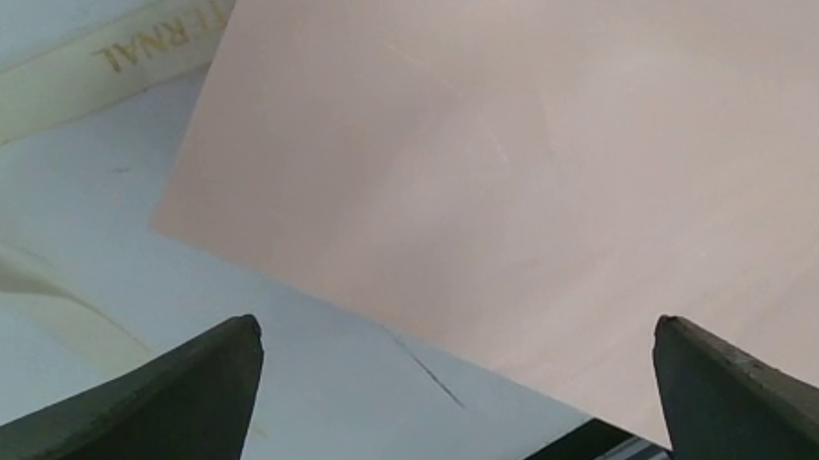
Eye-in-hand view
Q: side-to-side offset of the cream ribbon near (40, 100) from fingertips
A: 146 mm left
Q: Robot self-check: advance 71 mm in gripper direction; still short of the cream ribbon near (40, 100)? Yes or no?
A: yes
